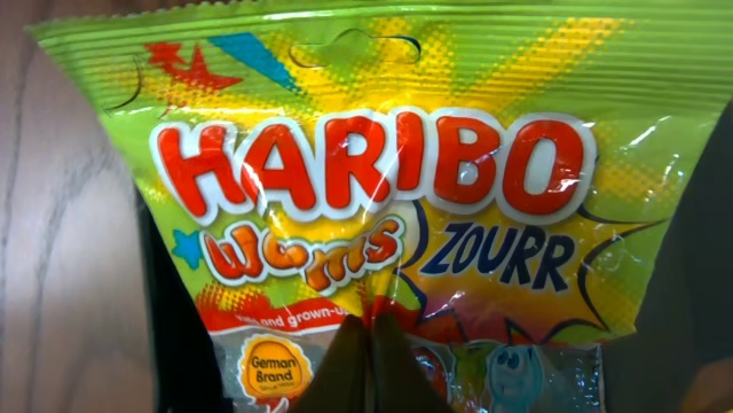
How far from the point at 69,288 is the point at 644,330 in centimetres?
36.9

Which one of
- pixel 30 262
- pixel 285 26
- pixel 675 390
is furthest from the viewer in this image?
pixel 675 390

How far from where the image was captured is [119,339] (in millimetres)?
198

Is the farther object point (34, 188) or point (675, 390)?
point (675, 390)

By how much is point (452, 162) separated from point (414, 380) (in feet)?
0.141

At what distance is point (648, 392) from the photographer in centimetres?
26.5

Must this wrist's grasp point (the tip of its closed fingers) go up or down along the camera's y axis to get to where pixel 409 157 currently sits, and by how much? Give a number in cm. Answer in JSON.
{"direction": "up", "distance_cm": 4.5}

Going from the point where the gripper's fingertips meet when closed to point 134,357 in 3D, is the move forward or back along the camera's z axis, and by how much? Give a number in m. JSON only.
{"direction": "forward", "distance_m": 0.104}

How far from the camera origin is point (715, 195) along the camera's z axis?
0.295m

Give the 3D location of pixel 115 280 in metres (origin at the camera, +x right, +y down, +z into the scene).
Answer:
(-0.134, 0.041, 0.199)

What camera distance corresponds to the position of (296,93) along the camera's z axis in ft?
0.256

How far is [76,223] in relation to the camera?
7.76 inches

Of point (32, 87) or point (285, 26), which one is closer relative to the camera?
point (285, 26)

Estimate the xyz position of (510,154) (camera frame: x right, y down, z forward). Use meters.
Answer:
(0.031, -0.011, 0.078)

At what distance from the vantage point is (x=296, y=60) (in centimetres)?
7.7

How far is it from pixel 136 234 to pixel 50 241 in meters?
0.041

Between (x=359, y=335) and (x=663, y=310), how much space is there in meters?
0.297

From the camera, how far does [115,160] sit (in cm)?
20.3

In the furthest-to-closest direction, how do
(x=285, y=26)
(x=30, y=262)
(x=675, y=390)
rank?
(x=675, y=390), (x=30, y=262), (x=285, y=26)

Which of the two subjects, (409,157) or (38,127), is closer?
(409,157)

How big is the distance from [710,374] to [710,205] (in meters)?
0.130

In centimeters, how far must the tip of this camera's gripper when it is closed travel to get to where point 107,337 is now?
17.4

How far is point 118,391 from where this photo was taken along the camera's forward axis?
19.6 cm

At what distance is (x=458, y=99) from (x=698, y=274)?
1.076 ft

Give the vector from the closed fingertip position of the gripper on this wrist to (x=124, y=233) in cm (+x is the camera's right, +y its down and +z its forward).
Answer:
(-13.1, -1.9, 10.7)

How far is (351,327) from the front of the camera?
0.276 ft

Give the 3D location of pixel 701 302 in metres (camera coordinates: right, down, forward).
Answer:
(0.262, 0.075, 0.285)
